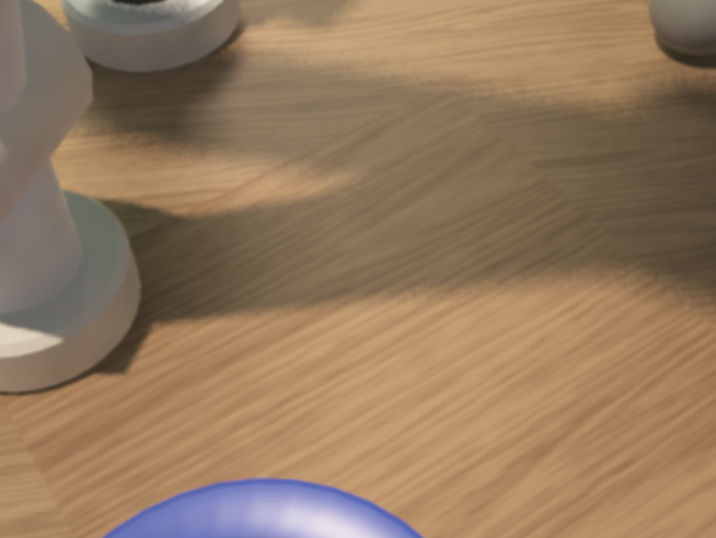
[request] Between the surface at x=199, y=520 and the ball at x=700, y=3, what's closest to the camera?
[reply] the surface at x=199, y=520
[request] How far does the camera sit from the surface at x=61, y=312? Use inches.
[reply] 18.7 inches
[request] camera to the surface at x=56, y=427 longer than camera to the surface at x=30, y=153?
[reply] yes
